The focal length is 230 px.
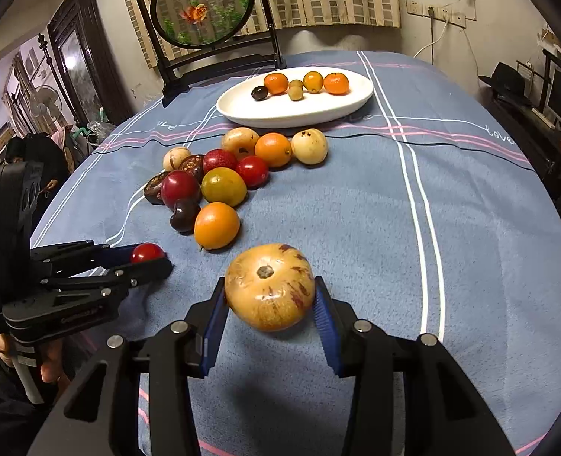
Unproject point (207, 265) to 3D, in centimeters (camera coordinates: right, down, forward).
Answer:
(-5.8, 3.0, 17.4)

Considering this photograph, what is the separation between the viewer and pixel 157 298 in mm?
160

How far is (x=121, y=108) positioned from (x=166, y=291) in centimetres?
177.4

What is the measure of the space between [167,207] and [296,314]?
0.603ft

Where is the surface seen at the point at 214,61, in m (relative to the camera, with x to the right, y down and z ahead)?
(-0.378, -0.975, 1.033)

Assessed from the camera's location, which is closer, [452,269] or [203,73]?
[452,269]

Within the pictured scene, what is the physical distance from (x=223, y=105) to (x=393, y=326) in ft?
1.245

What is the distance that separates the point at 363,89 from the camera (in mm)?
299

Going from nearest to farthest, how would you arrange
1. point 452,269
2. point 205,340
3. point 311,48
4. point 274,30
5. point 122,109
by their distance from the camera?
1. point 205,340
2. point 452,269
3. point 274,30
4. point 311,48
5. point 122,109

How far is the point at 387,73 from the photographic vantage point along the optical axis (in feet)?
1.196

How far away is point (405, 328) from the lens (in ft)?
0.380

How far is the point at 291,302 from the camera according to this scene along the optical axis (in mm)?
97

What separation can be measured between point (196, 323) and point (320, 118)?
25.4 cm

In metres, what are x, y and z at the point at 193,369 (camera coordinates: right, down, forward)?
(-0.028, 0.046, 0.060)

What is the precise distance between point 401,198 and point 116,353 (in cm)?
21.4

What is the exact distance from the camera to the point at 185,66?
3.506 feet

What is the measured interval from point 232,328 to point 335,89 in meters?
0.369

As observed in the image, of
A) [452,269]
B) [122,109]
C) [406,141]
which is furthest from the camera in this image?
[122,109]

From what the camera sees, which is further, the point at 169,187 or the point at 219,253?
the point at 169,187

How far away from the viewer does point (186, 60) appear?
1.600 ft

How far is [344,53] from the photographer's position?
0.506 meters

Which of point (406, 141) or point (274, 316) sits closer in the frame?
point (274, 316)

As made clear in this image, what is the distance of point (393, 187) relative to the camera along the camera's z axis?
0.620ft
